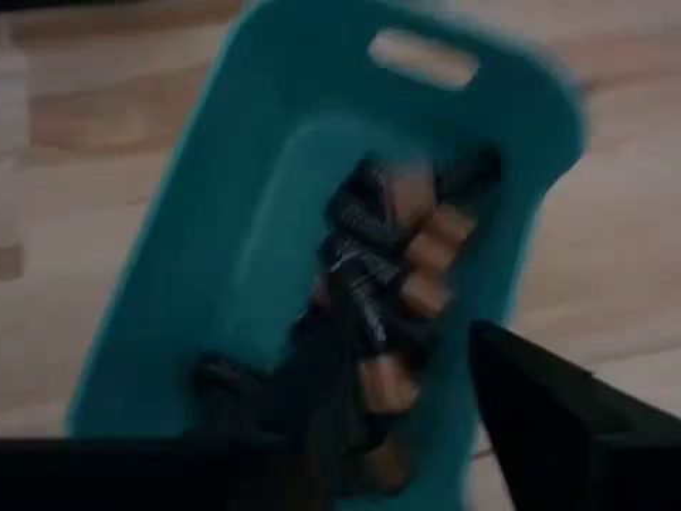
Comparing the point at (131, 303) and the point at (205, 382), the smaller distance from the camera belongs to the point at (131, 303).
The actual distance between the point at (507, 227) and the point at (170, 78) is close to 0.14 m.
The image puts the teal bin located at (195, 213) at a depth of 0.14 m.
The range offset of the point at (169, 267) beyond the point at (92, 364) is 0.02 m.
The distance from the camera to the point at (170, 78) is 0.19 m.
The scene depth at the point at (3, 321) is 0.17 m.
